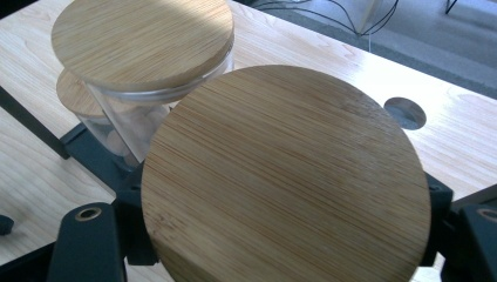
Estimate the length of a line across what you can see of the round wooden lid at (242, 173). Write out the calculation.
True size ~ 7.1 cm
Opposite edges: (143, 174), (423, 172)
Size in pixels = sqrt((423 - 143)**2 + (174 - 172)**2) = 280 px
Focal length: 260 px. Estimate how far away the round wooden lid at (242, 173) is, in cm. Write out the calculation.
Distance = focal length * true size / size in pixels = 260 * 7.1 / 280 = 6.6 cm
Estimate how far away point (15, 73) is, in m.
0.31
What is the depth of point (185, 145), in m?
0.07
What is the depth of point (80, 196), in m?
0.24
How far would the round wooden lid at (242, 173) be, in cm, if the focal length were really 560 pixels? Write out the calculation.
Distance = focal length * true size / size in pixels = 560 * 7.1 / 280 = 14.2 cm
